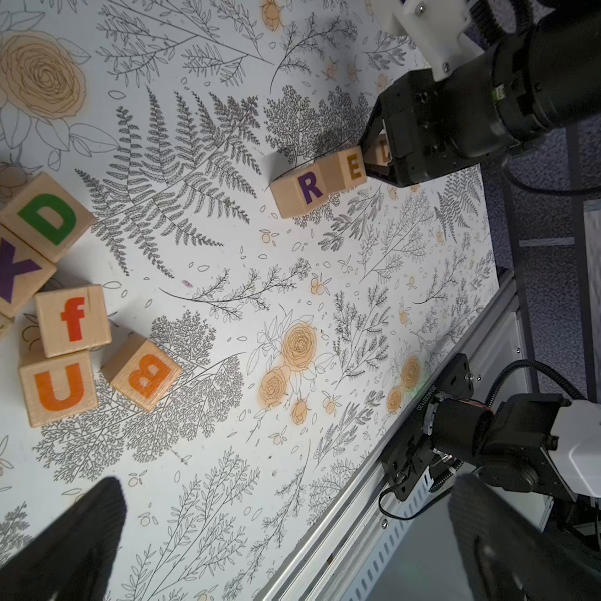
Q1. Which horizontal and vertical shift centers the end effector on the pale wooden block at column 0, row 270? Answer in a sentence.
A1. The alignment correction needed for the pale wooden block at column 0, row 270 in the tool frame is 12.7 centimetres left and 3.0 centimetres up.

Q2. Forward distance along the gripper's axis, fingertips to the pale wooden block at column 0, row 270? Answer in a sentence.
A2. In the pointing direction, the distance still to close between the jaws and the pale wooden block at column 0, row 270 is 7.8 centimetres.

